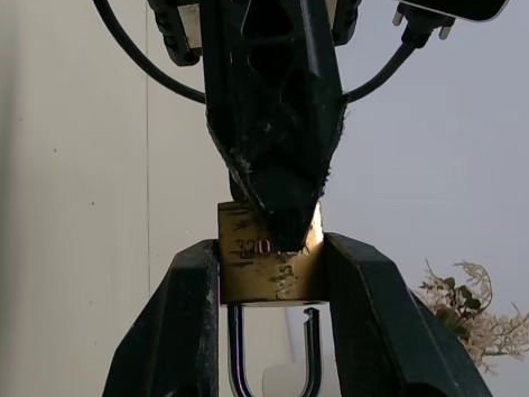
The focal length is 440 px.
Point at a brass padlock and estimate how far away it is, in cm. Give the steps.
Location: (259, 275)
Endpoints: (221, 254), (321, 254)
Size in the image = 321 - 221 = 100 px
Physical size ~ 2.1 cm
Depth = focal length * physical size / size in the image = 440 * 2.1 / 100 = 9.2 cm
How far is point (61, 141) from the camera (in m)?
0.301
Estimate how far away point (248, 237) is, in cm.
9.3
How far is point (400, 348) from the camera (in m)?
0.062
